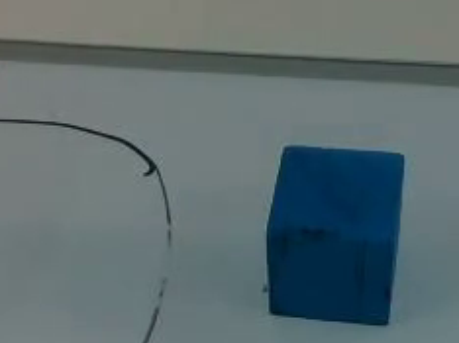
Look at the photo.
Before I pick it up, is the blue cube wider than 3 inches?
no
please estimate depth for the blue cube
Measure in inches.
Roughly 17.4 inches from the viewpoint.
